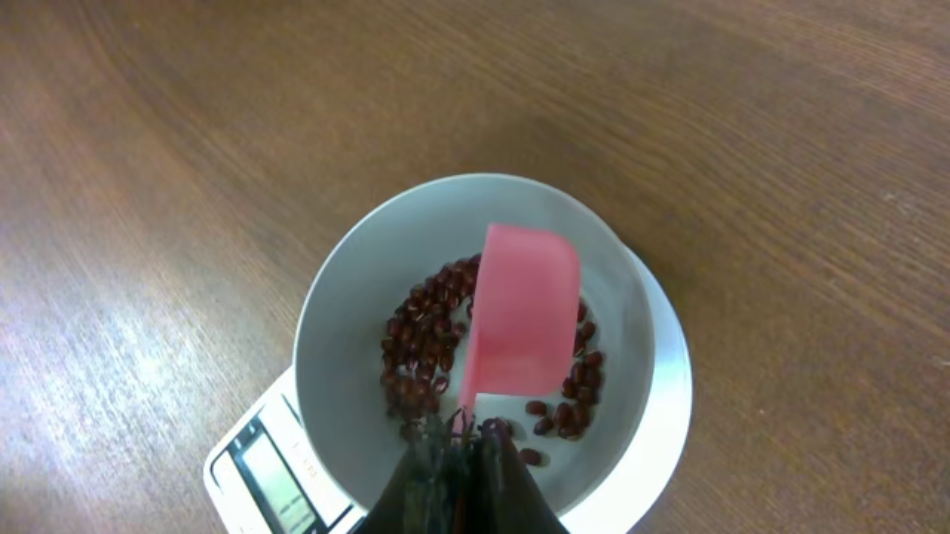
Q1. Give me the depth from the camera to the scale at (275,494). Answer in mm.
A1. Approx. 222 mm.

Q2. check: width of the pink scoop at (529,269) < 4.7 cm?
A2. Yes.

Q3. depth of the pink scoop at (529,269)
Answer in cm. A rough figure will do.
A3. Approx. 11 cm.

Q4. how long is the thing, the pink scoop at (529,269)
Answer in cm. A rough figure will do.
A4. Approx. 4 cm.

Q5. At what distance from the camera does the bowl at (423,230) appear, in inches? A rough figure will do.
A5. Approx. 8 in.

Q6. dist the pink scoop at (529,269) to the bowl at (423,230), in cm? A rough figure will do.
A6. Approx. 9 cm.

